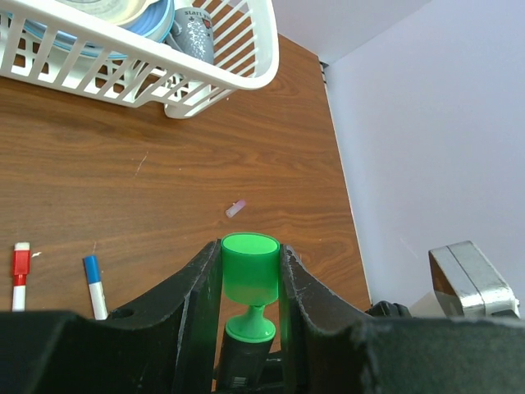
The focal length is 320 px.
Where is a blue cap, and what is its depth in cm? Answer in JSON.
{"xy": [90, 260], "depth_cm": 35.0}
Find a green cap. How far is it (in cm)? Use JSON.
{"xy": [250, 254], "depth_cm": 13.6}
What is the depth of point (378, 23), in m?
0.78
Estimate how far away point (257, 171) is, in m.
0.58
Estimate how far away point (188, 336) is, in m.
0.07
